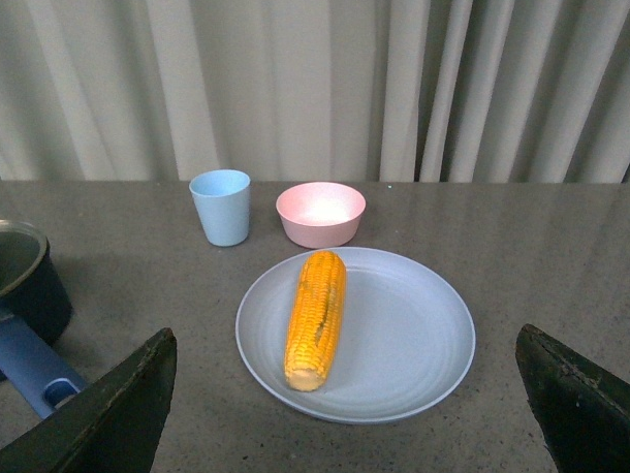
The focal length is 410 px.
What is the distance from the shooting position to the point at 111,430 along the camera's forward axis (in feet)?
0.23

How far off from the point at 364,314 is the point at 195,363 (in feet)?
0.58

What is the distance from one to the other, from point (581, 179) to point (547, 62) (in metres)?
0.23

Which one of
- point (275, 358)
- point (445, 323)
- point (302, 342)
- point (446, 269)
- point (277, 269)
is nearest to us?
point (302, 342)

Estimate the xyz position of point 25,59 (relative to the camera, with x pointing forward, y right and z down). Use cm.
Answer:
(66.1, -46.9, -28.6)

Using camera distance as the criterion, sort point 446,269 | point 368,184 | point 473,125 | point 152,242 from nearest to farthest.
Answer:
1. point 446,269
2. point 152,242
3. point 473,125
4. point 368,184

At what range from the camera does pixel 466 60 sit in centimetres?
61.3

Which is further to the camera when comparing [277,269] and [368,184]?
[368,184]

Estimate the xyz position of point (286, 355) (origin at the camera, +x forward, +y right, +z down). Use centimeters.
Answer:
(34.8, -2.4, 10.2)

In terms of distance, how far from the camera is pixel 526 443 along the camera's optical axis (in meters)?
0.32

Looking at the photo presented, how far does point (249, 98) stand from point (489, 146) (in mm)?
408

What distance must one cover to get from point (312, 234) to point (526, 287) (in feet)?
0.86

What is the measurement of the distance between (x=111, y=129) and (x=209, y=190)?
0.877 feet

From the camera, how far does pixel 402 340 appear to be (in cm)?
40.2

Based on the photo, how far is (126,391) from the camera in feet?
0.24

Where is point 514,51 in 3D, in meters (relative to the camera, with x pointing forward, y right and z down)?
(0.601, 0.290, -0.269)

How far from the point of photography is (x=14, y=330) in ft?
1.03

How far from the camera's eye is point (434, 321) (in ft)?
1.36

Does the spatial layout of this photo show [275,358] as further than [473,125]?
No

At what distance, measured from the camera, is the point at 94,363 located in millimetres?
386

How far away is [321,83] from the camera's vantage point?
0.63 m

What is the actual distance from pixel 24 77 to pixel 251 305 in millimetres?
594

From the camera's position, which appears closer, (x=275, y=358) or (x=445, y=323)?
(x=275, y=358)
